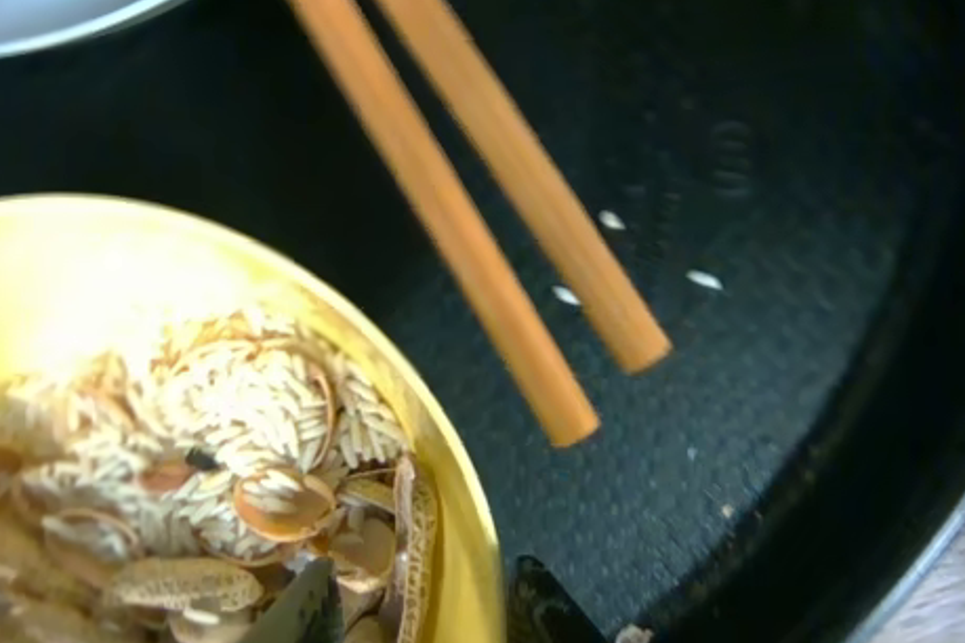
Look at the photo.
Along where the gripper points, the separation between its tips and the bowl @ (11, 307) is 0.037 m.
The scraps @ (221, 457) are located 0.049 m from the end effector's fingertips.
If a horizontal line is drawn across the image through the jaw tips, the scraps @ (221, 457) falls above it.
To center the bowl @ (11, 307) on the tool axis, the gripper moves 0.071 m left and 0.028 m up.
